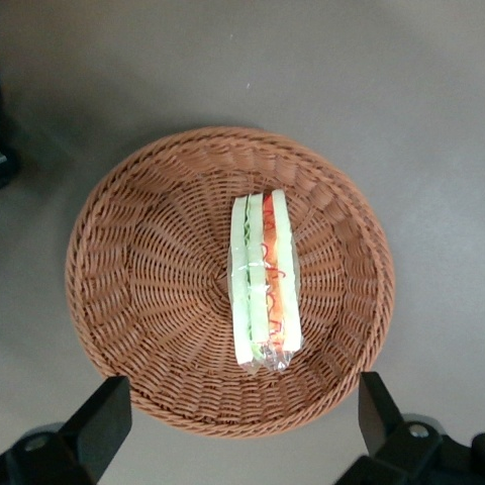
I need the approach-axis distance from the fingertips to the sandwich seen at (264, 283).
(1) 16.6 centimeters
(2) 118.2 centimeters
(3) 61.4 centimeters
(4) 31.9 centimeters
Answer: (1) 16.6 centimeters
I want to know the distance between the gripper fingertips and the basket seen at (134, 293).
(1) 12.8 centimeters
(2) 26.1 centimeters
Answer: (2) 26.1 centimeters
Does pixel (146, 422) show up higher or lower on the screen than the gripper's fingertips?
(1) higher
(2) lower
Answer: (2) lower
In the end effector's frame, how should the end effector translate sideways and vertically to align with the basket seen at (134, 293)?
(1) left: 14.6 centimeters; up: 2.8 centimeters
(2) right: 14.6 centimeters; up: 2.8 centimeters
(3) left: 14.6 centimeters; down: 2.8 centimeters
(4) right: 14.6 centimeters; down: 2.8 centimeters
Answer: (3) left: 14.6 centimeters; down: 2.8 centimeters
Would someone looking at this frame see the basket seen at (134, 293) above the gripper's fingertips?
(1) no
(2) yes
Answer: (2) yes
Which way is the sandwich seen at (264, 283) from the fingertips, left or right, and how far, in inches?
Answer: Left: 0.6 inches.
